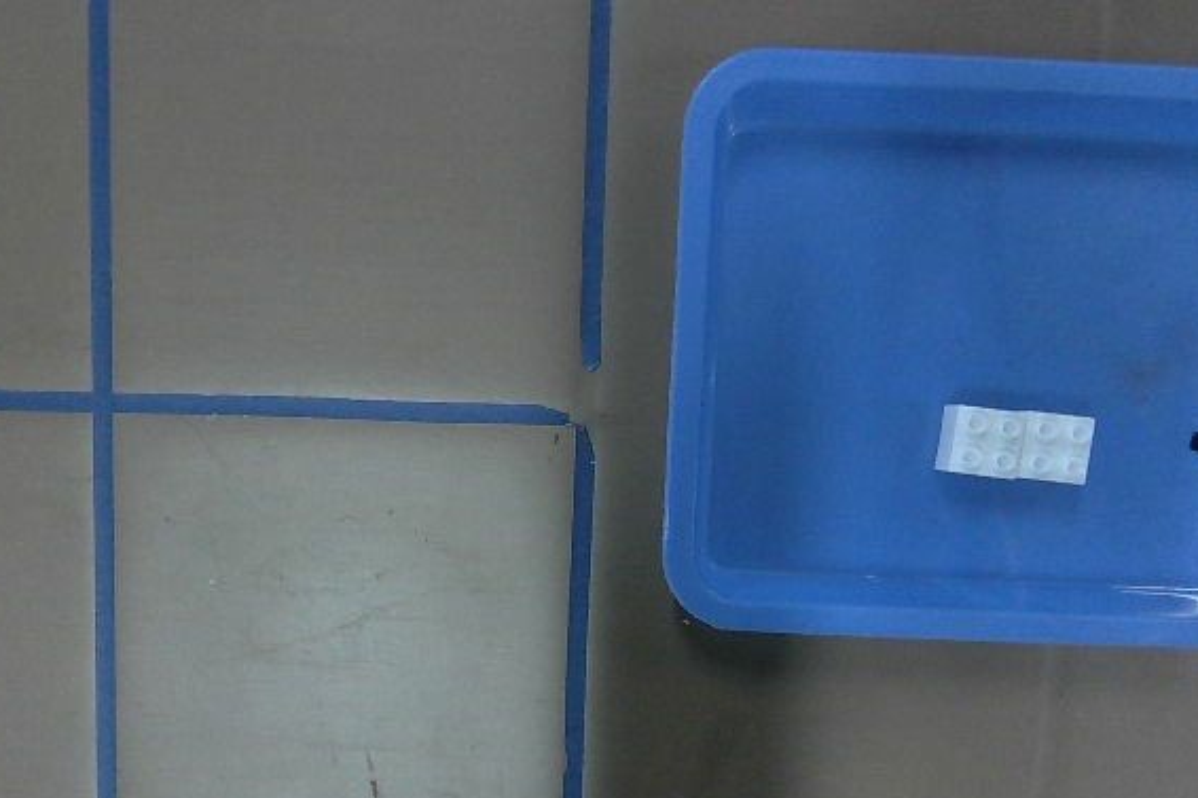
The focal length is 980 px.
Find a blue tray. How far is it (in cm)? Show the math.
Location: (917, 233)
Endpoints: (943, 635), (964, 58)
Apparent size = sqrt((964 - 943)**2 + (635 - 58)**2) = 577 px
Real size ~ 26.3 cm
Depth = focal length * real size / apparent size = 980 * 26.3 / 577 = 44.7 cm
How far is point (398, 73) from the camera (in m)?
0.47
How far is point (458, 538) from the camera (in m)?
0.49
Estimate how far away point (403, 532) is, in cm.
49.2
